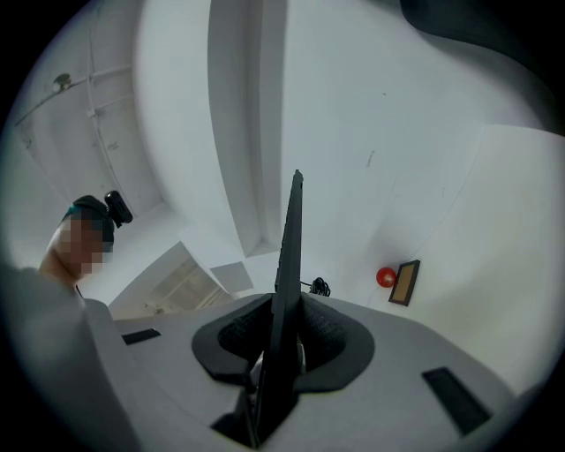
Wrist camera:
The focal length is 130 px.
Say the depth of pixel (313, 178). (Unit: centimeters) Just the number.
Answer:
38.9
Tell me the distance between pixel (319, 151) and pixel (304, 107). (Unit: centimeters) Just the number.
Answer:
12.8
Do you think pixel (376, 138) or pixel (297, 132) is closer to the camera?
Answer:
pixel (376, 138)
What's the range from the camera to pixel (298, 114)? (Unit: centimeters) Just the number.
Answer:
29.9
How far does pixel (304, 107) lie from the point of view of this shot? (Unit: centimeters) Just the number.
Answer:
28.3
